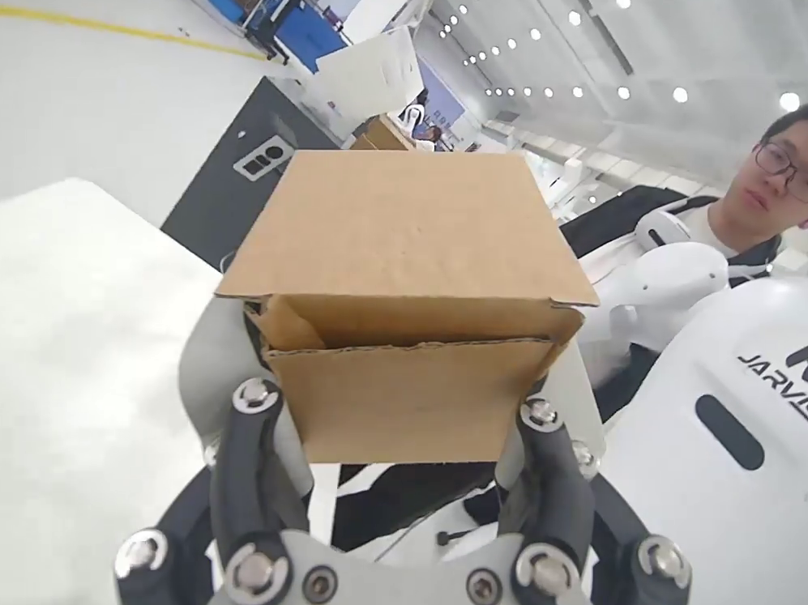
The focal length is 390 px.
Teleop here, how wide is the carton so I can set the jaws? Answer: About 7.7cm across.
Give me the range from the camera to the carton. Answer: Its depth is about 9.6cm.
